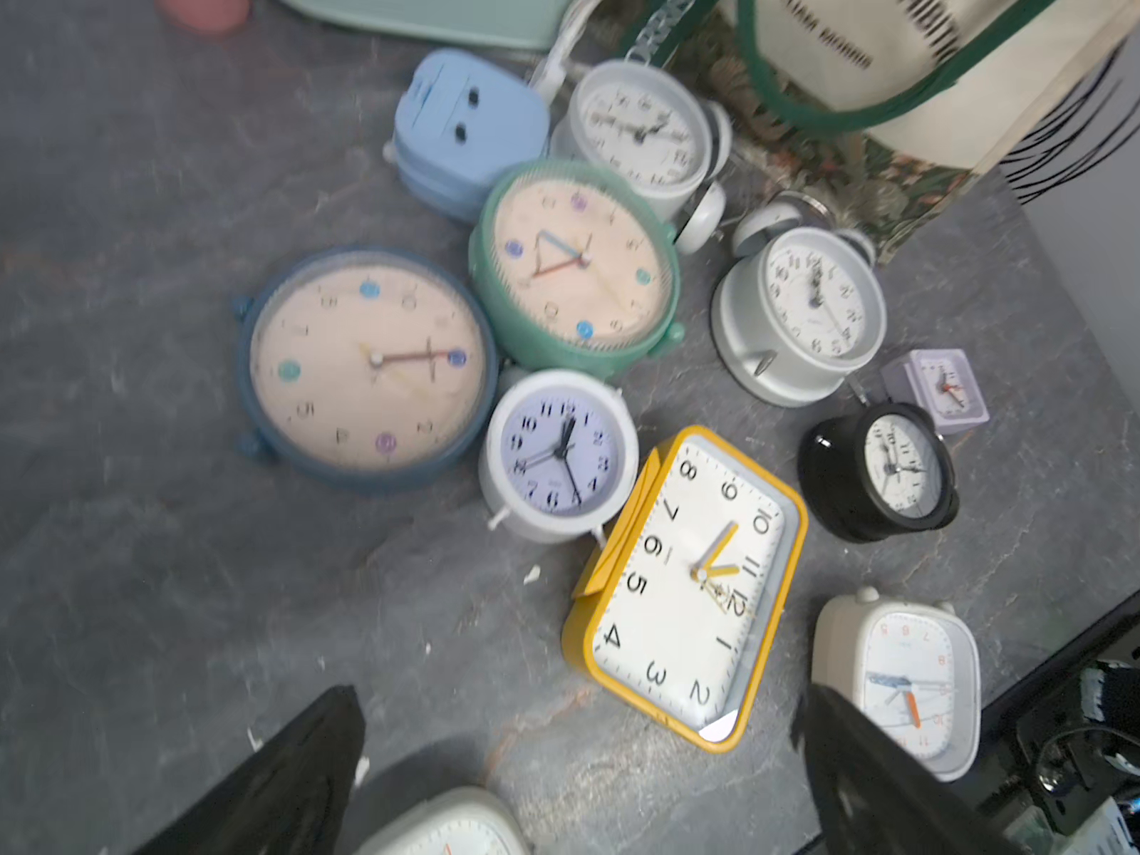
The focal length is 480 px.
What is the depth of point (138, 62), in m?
0.290
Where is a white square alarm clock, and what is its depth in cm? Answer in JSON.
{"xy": [926, 378], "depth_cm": 36.9}
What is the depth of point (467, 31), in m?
0.339
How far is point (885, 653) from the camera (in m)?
0.283
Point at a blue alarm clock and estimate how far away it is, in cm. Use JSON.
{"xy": [366, 366], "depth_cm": 25.0}
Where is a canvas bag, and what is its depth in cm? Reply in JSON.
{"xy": [950, 73], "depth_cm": 27.5}
